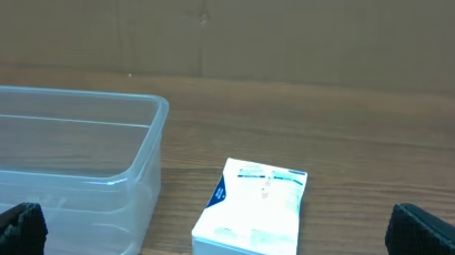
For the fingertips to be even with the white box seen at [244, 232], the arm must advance 13.9cm.
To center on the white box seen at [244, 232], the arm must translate right.
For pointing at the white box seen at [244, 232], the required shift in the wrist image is down.
